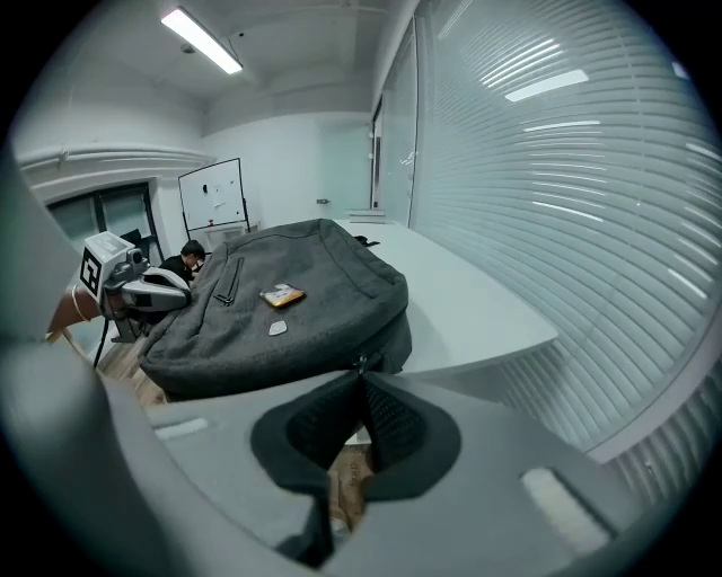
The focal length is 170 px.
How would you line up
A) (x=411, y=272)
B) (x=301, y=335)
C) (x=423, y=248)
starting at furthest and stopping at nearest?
(x=423, y=248), (x=411, y=272), (x=301, y=335)

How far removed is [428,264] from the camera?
432 millimetres

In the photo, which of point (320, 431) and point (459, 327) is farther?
point (459, 327)

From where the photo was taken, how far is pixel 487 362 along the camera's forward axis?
164mm

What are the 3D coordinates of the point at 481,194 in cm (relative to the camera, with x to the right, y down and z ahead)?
(34.8, -27.0, 39.7)

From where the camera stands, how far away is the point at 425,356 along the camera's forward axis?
17.1cm

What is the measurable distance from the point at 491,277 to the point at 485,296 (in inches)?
5.42

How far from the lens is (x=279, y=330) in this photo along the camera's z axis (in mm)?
163

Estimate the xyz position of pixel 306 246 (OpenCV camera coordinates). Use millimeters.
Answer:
(-121, -90, 357)

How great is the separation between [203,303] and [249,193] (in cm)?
336.6

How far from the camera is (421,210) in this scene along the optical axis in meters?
0.804

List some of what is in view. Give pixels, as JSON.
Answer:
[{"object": "seated person", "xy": [188, 258]}]

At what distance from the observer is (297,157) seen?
230.0 centimetres

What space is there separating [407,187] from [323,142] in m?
2.349

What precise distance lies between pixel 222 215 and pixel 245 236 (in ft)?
8.848

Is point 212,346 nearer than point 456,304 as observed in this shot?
Yes

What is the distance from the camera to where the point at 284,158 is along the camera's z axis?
2.285m

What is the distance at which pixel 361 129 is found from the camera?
84.39 inches
